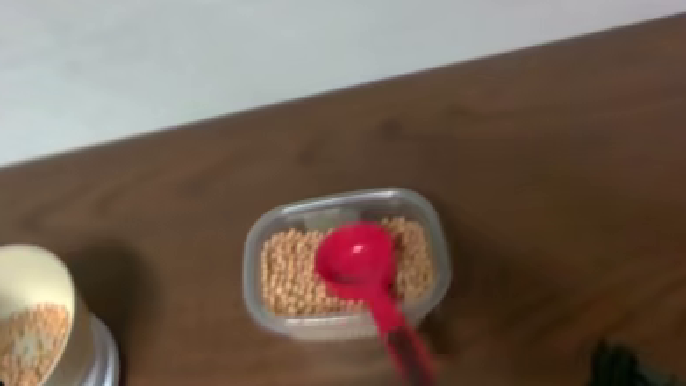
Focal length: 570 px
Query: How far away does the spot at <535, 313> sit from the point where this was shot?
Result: Roughly 476mm
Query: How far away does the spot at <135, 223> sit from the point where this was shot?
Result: Roughly 598mm
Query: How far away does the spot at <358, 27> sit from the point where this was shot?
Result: Roughly 624mm
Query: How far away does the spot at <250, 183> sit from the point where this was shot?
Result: Roughly 611mm
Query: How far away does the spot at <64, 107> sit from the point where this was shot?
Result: Roughly 636mm
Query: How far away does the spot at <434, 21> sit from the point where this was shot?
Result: Roughly 635mm
